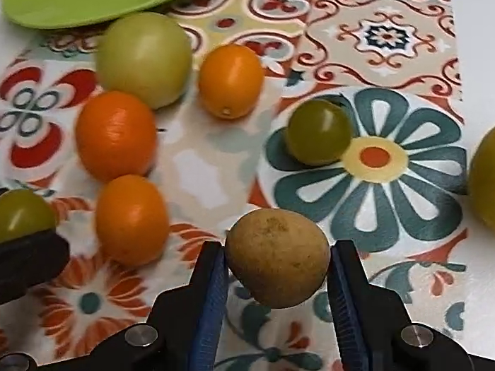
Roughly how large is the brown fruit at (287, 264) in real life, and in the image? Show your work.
Physical size ~ 2.8 cm
Edge pixels: (240, 217), (315, 293)
Size in the image = sqrt((315 - 240)**2 + (293 - 217)**2) = 107 px
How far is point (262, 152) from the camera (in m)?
0.195
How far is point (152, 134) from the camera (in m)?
0.177
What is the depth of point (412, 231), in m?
0.165
